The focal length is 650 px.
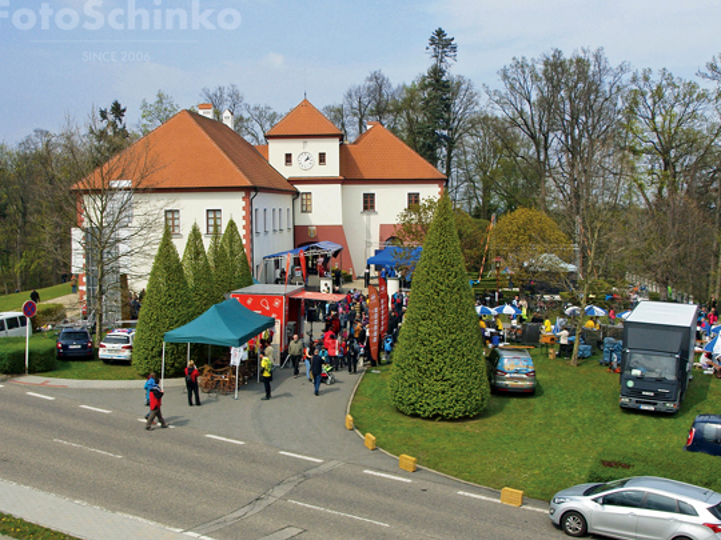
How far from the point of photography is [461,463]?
1542 centimetres

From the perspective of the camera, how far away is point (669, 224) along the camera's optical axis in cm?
4011

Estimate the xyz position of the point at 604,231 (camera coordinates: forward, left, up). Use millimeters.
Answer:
(28830, -10954, 1740)

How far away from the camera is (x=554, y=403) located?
20.4 m

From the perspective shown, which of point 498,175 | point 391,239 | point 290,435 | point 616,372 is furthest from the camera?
point 498,175

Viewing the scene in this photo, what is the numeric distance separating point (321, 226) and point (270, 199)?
8.01 meters

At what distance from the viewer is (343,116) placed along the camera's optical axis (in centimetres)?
7687

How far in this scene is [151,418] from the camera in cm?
1744

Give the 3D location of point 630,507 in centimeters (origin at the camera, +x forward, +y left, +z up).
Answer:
(1146, -481, -422)

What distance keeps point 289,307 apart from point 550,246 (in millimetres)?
16140

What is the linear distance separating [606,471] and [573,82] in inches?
1786

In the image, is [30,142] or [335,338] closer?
[335,338]

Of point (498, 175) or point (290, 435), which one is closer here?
point (290, 435)

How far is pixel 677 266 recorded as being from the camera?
4135 cm

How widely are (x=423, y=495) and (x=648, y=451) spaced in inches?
204

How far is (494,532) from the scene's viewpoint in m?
11.8

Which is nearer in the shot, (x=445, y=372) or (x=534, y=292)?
(x=445, y=372)

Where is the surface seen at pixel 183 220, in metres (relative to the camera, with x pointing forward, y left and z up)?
(37.41, 9.98, 2.80)

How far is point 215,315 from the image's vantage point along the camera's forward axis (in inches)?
839

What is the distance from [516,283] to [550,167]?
1952 centimetres

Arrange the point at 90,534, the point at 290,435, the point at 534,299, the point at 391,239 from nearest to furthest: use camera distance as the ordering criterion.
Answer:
the point at 90,534
the point at 290,435
the point at 534,299
the point at 391,239

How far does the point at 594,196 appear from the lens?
3137 centimetres

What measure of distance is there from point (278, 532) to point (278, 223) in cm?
3284
